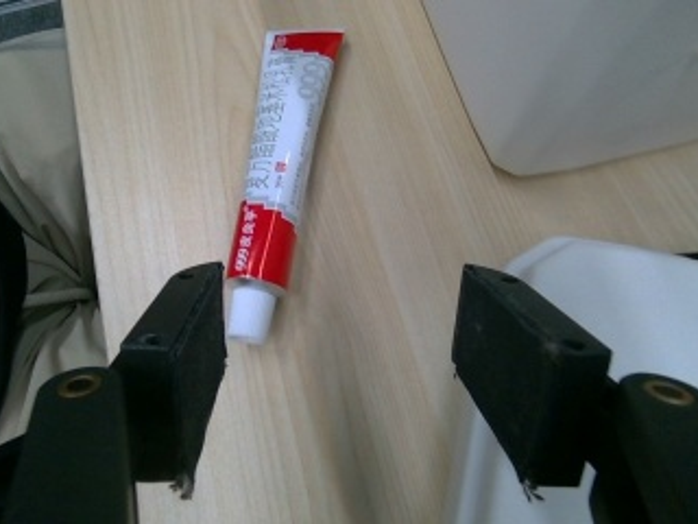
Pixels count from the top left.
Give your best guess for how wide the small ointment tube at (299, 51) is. about 2.1 cm
